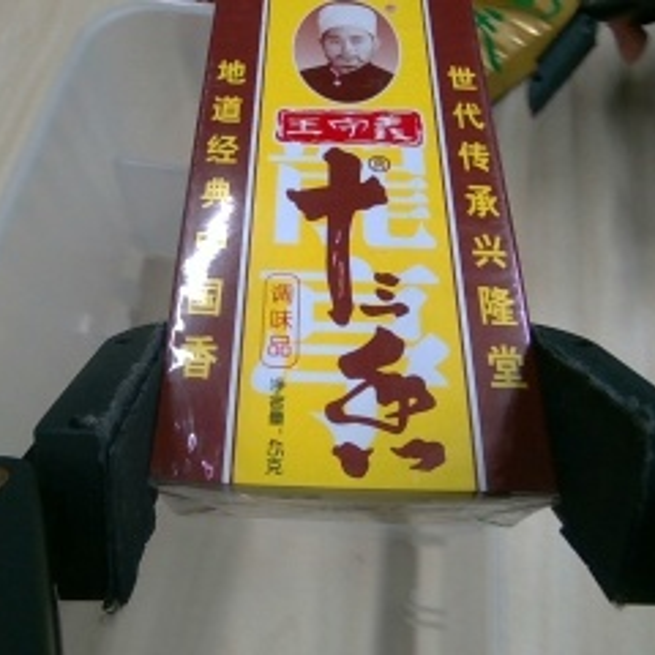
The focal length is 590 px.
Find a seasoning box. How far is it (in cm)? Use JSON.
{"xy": [350, 402], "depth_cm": 8.6}
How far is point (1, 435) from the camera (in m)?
0.164
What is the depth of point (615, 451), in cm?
7.1
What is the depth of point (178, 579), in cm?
20.2
